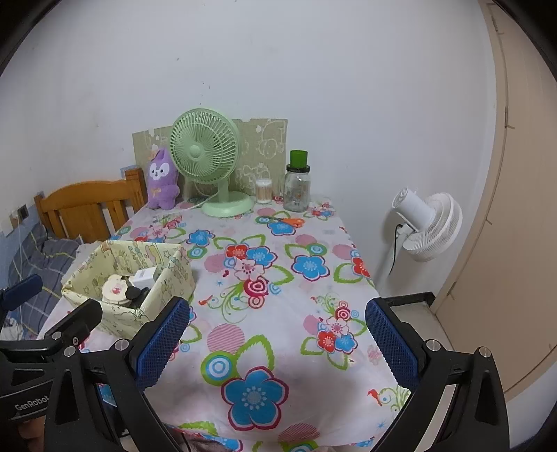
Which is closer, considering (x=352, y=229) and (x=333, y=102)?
(x=333, y=102)

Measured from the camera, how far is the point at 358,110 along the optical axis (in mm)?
617

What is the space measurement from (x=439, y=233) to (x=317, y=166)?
1.614 feet

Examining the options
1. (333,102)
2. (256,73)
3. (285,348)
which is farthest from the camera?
(333,102)

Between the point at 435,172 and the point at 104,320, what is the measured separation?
1.15 metres

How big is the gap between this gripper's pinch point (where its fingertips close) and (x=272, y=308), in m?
0.24

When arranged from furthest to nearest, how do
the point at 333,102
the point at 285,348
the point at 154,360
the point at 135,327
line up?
the point at 333,102 → the point at 285,348 → the point at 135,327 → the point at 154,360

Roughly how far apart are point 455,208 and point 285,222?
1.971 ft

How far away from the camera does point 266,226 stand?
58.5cm

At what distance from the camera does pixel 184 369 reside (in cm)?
24.3

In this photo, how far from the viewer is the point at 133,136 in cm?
62.9

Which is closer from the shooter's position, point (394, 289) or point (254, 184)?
point (254, 184)

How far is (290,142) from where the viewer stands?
68.7 centimetres

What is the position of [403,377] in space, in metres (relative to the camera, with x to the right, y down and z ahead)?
(0.050, 0.055, 0.060)

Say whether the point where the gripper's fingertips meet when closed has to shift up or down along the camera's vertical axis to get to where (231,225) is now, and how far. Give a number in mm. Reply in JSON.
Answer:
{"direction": "up", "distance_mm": 72}

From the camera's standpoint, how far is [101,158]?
652 millimetres

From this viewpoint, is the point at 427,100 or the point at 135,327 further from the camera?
the point at 427,100

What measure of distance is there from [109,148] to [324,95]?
0.87 meters

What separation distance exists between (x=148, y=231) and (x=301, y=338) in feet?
1.72

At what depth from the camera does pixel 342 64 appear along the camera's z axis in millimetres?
523

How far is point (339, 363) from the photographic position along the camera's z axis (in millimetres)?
260

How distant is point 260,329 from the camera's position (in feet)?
1.02

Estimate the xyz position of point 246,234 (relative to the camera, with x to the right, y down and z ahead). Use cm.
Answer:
(-7.9, -0.9, 54.7)

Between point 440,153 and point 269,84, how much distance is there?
0.75 meters

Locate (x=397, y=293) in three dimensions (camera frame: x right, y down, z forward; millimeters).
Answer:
(729, 338, 1124)

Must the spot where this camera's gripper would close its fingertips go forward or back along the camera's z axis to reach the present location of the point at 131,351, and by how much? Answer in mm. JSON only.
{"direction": "back", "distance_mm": 69}

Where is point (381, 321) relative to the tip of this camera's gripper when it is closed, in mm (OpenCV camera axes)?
(48, 3, -41)
